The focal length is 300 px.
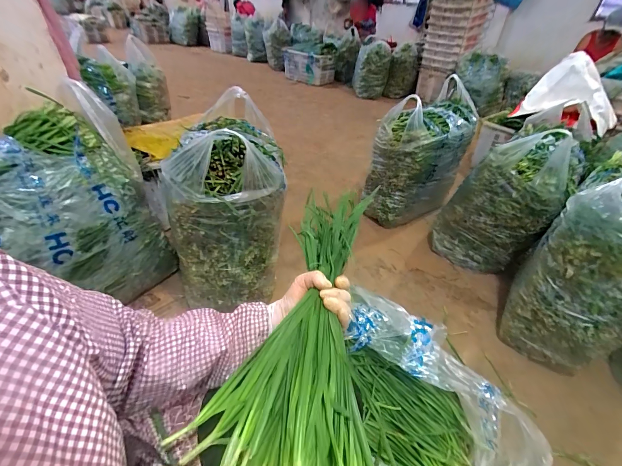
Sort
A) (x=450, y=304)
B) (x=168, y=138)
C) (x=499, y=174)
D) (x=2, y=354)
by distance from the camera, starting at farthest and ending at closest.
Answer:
(x=168, y=138) > (x=450, y=304) > (x=499, y=174) > (x=2, y=354)

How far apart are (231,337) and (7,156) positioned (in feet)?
2.738

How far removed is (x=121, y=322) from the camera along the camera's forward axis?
0.354 meters

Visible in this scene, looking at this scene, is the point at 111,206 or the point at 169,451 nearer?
the point at 169,451

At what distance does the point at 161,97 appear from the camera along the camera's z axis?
7.343ft

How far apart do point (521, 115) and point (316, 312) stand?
7.628 ft

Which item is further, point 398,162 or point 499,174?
point 398,162

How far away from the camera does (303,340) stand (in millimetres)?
389

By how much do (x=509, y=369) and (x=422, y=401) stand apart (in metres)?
0.512

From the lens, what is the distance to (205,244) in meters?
0.926

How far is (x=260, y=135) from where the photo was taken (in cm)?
116.8

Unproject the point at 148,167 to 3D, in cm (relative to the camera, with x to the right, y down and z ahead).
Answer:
(-65.7, -26.3, 127.1)

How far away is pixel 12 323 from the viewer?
0.609ft

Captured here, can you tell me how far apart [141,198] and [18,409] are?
0.940m

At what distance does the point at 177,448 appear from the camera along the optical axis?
1.237 feet

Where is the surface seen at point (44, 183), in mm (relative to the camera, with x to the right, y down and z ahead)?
(-671, -122, 805)

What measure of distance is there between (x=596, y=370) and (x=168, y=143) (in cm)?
193.5

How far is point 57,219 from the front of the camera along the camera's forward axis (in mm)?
843

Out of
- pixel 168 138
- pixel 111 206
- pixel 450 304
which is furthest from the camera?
pixel 168 138

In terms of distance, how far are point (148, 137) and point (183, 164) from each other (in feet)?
2.403

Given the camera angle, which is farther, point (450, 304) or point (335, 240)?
point (450, 304)

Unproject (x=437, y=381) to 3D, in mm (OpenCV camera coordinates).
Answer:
(307, 358, 700)

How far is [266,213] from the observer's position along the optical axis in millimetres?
956
